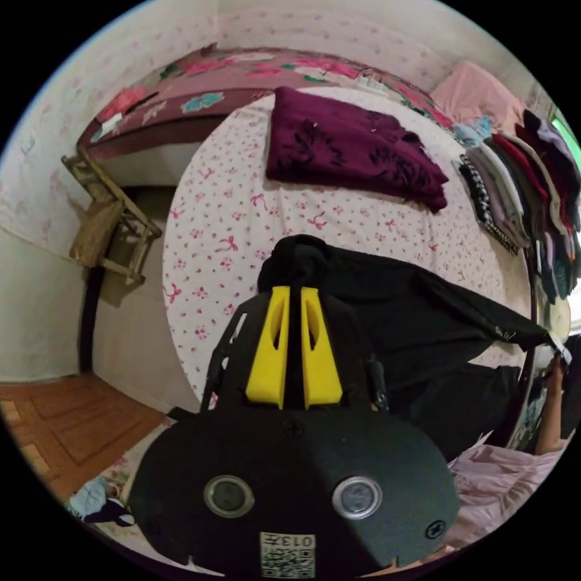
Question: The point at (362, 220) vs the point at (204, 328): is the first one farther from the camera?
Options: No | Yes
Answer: Yes

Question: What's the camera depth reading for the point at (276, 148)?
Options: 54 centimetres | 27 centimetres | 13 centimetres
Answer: 27 centimetres

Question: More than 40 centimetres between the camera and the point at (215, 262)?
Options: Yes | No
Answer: No

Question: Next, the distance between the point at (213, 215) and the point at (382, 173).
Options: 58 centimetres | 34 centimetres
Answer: 34 centimetres

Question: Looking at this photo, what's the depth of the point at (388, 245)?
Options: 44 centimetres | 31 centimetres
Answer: 31 centimetres

